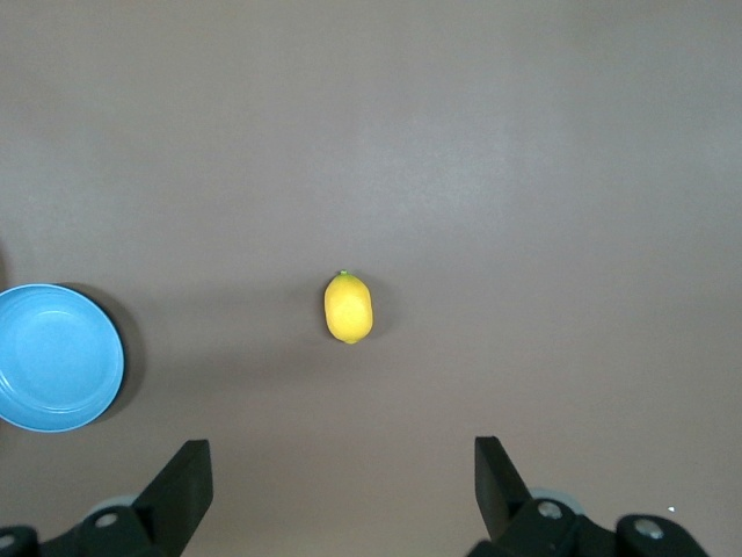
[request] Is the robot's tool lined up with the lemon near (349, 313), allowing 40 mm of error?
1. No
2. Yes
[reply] 2
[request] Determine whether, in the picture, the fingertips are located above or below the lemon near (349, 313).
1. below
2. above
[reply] 1
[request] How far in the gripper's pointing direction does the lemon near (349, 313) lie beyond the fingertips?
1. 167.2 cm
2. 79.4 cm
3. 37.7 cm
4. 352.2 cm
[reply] 3
